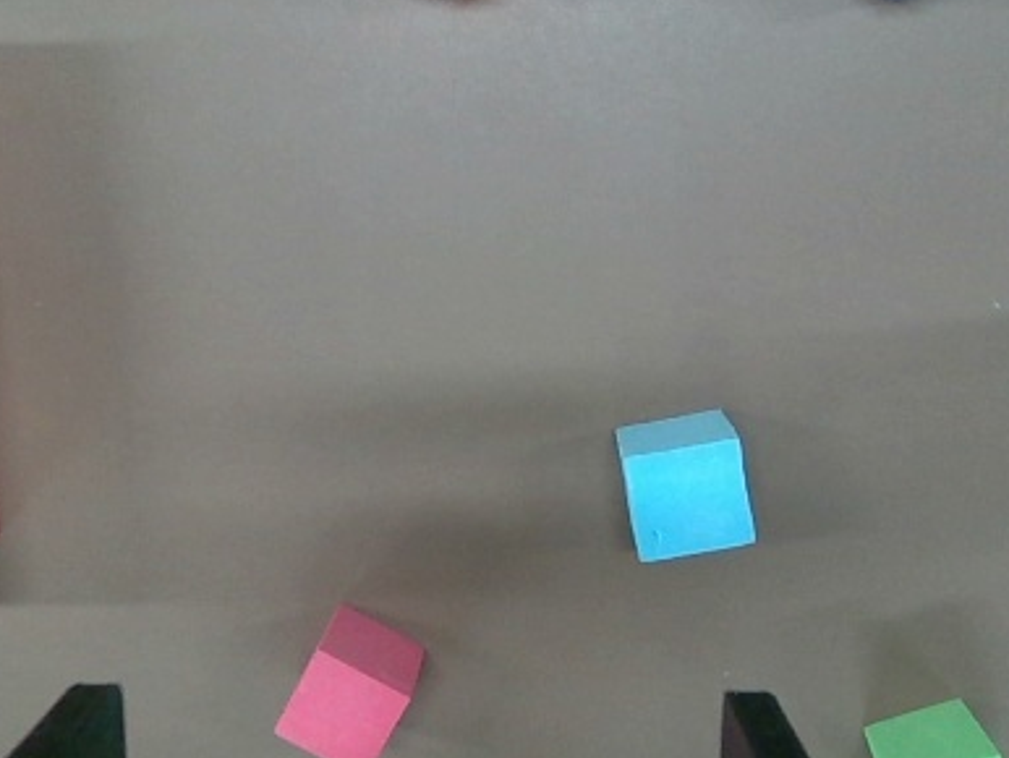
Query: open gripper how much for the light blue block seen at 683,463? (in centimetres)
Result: About 6.2 centimetres.
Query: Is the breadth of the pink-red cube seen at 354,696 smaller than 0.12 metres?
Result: Yes.
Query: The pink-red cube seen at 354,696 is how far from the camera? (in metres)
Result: About 0.561 metres.
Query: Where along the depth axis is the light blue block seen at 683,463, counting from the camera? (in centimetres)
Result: About 52.8 centimetres.
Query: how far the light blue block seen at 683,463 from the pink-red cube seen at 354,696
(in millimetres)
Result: About 224 millimetres.
